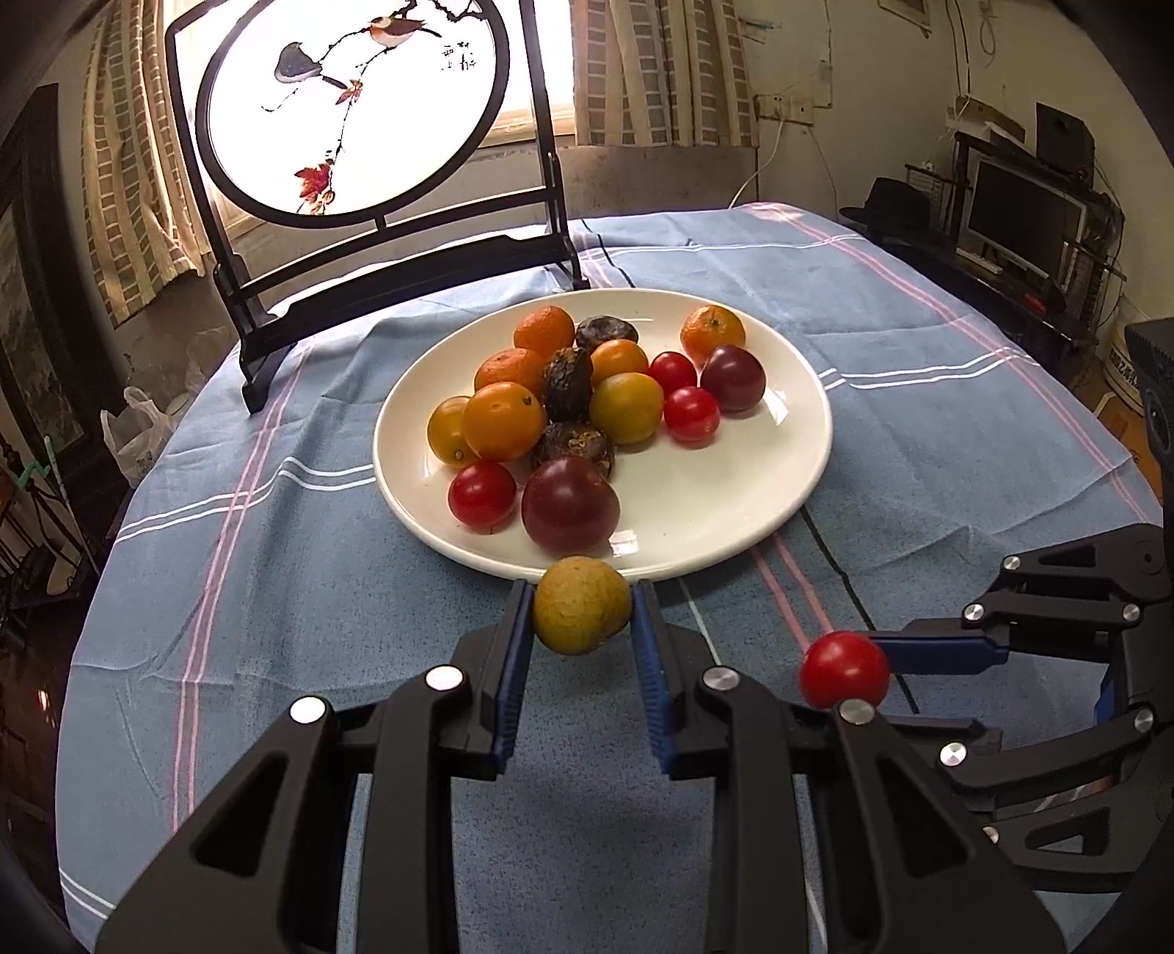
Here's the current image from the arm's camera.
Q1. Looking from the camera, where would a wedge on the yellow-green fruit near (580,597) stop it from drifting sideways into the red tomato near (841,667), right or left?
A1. right

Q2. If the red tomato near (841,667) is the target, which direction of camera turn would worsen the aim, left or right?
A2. left

